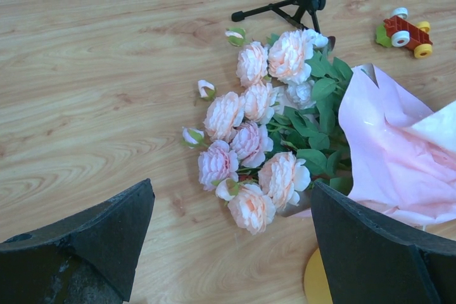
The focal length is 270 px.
Input: If the arm reached for the image centre instead of the pale pink wrapping paper at 424,152, which way would it be off from the pale pink wrapping paper at 424,152, left or right?
Output: Left.
Input: Turn this photo upside down. Is the crinkled pink bouquet then to the left or right of the gripper?
Output: Left.
